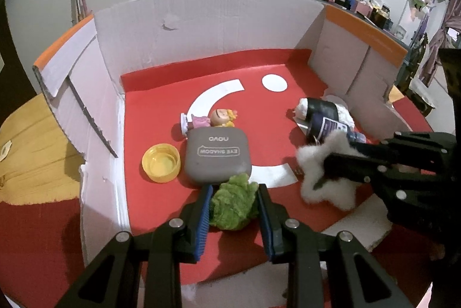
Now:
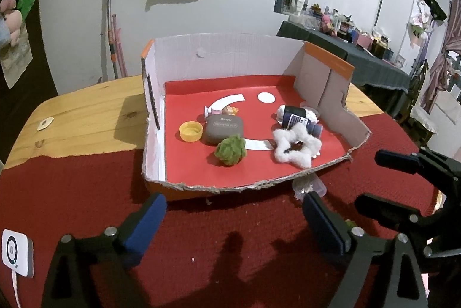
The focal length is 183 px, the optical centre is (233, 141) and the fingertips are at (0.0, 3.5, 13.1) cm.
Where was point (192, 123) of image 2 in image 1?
[163, 146]
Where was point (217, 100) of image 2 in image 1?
[201, 93]
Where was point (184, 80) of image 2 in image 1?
[149, 68]
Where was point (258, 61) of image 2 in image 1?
[260, 29]
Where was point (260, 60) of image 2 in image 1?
[263, 27]
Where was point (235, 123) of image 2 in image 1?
[235, 147]
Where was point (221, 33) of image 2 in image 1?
out of view
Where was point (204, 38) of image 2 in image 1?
out of view
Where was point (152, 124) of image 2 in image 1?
[95, 164]
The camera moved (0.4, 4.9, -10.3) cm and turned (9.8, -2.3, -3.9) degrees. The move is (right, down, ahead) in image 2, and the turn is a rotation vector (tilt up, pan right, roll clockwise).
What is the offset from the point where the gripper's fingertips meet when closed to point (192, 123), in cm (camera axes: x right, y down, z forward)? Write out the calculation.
Match in image 1: (163, 146)
Lens distortion: small
Corrected for the turn = (163, 146) rotated by (-9.8, 2.3, 3.9) degrees = (169, 173)
Disparity in y = 173 - 123 = 50 px
Pixels from centre = 173 - 141 = 32 px
Depth = (focal length * move down - pixels from centre * move ahead) / disparity = (183 * 4.9 - 32 * (-10.3)) / 50 = (896.7 - (-329.6)) / 50 = 1226.3 / 50 = 24.5 cm
Right of the camera: about -5.7 cm
Down from the camera: about -2.6 cm
Offset = (right, down, depth) - fingertips = (-5.7, -2.6, 24.5) - (0.0, 3.5, 13.1) = (-5.7, -6.1, 11.4) cm
If I closed now, would that point be between the fingertips? no
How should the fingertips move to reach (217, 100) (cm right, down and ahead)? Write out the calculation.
Match in image 1: (201, 93)
Lens distortion: small
Corrected for the turn = (201, 93) rotated by (-9.8, 2.3, 3.9) degrees = (212, 124)
Disparity in y = 124 - 100 = 24 px
Pixels from centre = 124 - 141 = -17 px
Depth = (focal length * move down - pixels from centre * move ahead) / disparity = (183 * 4.9 - (-17) * (-10.3)) / 24 = (896.7 - 175.1) / 24 = 721.6 / 24 = 30.1 cm
Right of the camera: about -2.8 cm
Down from the camera: about -7.0 cm
Offset = (right, down, depth) - fingertips = (-2.8, -7.0, 30.1) - (0.0, 3.5, 13.1) = (-2.8, -10.5, 17.0) cm
If I closed now, would that point be between the fingertips? no
